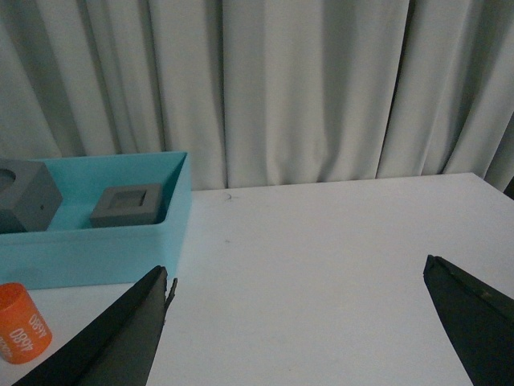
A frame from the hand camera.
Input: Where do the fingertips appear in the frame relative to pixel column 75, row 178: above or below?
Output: The fingertips appear below pixel column 75, row 178 in the frame.
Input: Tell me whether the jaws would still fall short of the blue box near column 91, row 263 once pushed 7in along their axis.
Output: yes
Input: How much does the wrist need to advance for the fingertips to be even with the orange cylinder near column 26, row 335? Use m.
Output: I'd say 0.144m.
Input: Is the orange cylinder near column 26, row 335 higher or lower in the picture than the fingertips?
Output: The orange cylinder near column 26, row 335 is lower in the picture.
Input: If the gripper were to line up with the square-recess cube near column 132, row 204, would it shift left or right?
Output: Confirmed: left.
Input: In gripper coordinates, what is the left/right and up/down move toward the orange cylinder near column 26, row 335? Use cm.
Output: Go 25.8cm left and 23.1cm down.
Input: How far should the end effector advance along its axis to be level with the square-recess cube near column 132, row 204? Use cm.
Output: Around 33.2cm forward.
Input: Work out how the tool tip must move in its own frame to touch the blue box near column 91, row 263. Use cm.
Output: The gripper should go 22.9cm left, 21.8cm down and 24.5cm forward.
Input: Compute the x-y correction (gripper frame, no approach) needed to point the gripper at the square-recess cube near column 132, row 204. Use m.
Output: Go 0.196m left and 0.180m down.
